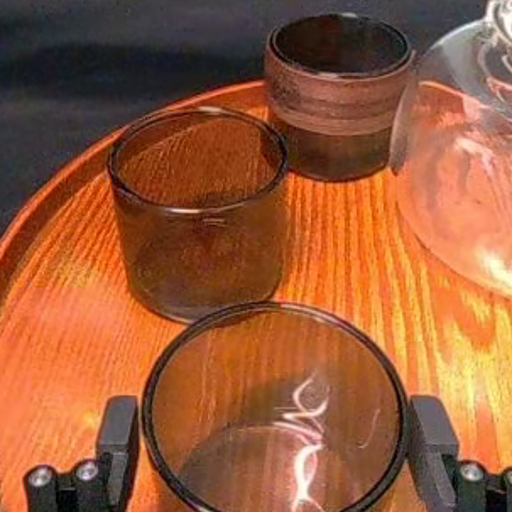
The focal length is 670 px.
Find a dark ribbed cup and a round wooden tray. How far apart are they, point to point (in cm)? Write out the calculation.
Dark ribbed cup: pixel (337, 92), depth ≈ 29.6 cm
Round wooden tray: pixel (46, 359), depth ≈ 24.7 cm
Gap across the image ≈ 15.7 cm
Depth gap = 29.6 - 24.7 = 4.9 cm
Total distance = √(gap across the image² + depth gap²) = √(15.7² + 4.9²) = 16.4 cm
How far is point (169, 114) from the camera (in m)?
0.27
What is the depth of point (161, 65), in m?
0.43
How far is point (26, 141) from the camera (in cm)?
36.6
